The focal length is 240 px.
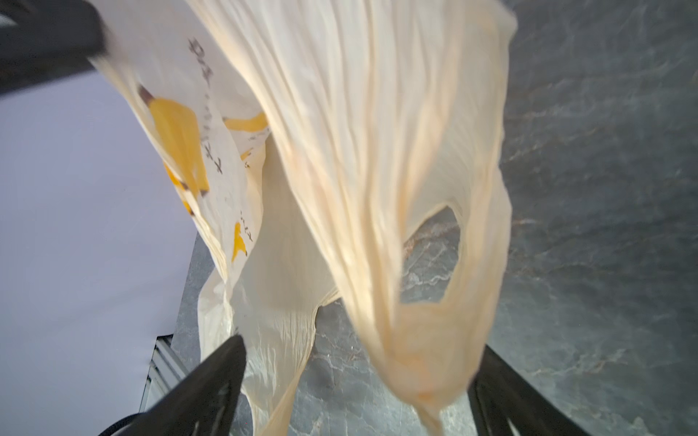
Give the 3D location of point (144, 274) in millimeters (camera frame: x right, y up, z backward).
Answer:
(-432, -125, -506)

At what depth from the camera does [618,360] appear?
14.2 centimetres

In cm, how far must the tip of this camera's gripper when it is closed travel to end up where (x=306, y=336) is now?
22.1

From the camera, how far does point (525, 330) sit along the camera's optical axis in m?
0.17

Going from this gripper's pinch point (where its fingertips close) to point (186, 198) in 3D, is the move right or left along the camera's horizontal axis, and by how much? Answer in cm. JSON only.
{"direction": "left", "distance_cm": 8.0}

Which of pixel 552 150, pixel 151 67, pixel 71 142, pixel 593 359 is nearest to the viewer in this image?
pixel 151 67

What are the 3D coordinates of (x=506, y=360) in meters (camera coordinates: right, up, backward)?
(0.109, -0.099, -0.173)

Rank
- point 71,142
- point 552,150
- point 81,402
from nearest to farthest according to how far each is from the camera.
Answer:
point 552,150, point 71,142, point 81,402

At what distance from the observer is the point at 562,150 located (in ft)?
0.58

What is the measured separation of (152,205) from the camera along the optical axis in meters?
0.51

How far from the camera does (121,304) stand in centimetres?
49.1

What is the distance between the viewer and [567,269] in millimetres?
163

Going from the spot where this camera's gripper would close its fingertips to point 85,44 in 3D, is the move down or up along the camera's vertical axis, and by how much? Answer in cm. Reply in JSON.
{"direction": "up", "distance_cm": 10.3}

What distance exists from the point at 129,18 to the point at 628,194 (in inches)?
10.62

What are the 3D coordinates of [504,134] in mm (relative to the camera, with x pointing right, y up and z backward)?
(126, 59, -204)

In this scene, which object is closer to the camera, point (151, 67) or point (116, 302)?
point (151, 67)

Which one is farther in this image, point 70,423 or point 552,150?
point 70,423

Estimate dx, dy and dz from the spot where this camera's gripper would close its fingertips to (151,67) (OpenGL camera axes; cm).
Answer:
(-7.9, 10.3, -0.3)

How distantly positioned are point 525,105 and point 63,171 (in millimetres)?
678

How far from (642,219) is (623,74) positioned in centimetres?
9.4

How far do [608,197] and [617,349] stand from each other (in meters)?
0.09

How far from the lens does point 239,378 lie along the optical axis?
9.1 cm

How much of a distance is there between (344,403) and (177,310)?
0.50 meters

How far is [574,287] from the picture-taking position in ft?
0.52

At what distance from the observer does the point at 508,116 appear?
204 millimetres

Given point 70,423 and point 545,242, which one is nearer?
point 545,242

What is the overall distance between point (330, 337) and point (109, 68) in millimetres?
262
